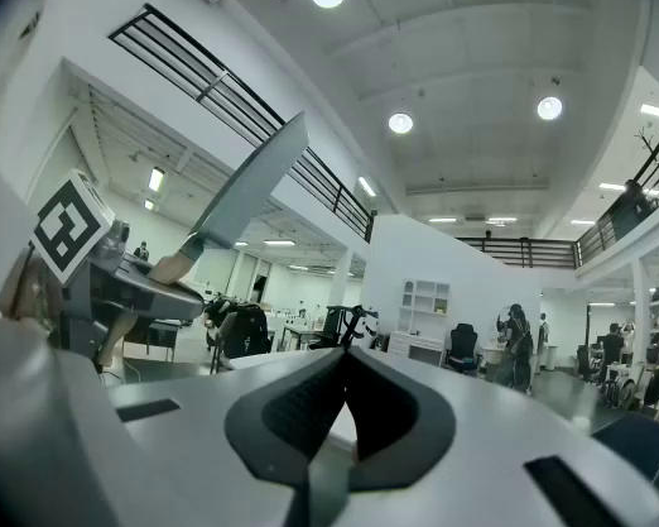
**Question:** Find the depth of the surface at <381, 125>. Measure in feet.
**Answer:** 14.8 feet

**Question:** Which object has the greater depth, the surface at <332, 152> or the surface at <458, 333>?
**Answer:** The surface at <332, 152>

**Question:** Please tell me the depth of the surface at <216, 118> as seen from the camera. Measure in feet.
**Answer:** 7.2 feet

**Question:** Estimate the camera's range to the surface at <385, 84>. Measure in feet.
**Answer:** 11.0 feet

**Question:** How far would I have to move to get from the surface at <381, 125> to the surface at <458, 333> in a straight line (feet)?
**Answer:** 18.2 feet

**Question:** Can you tell how far the surface at <308, 210> is from the camera (feet)?
**Answer:** 10.9 feet

